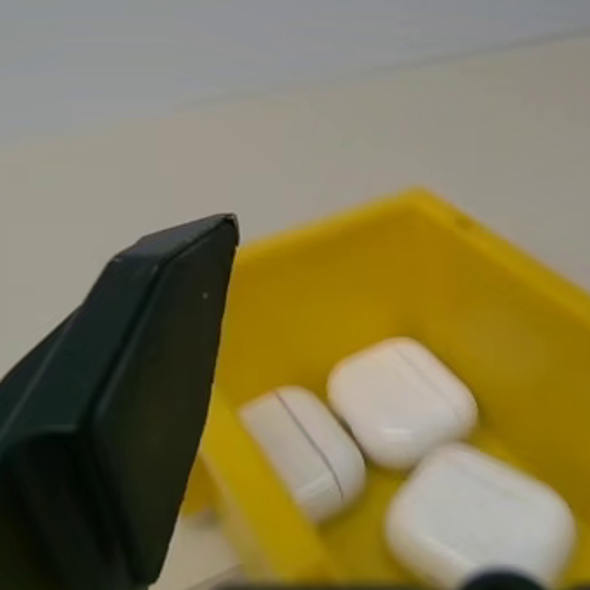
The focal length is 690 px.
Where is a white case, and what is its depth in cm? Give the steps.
Position in the image: (399, 397)
Edges: (353, 433), (446, 368)
Apparent size = √((446 − 353)² + (433 − 368)²) = 113 px
Actual size ≈ 4.0 cm
Distance = focal length × actual size ÷ apparent size = 690 × 4.0 ÷ 113 = 24.4 cm
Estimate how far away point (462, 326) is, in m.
0.243
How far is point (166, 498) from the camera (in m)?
0.072
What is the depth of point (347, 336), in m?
0.248
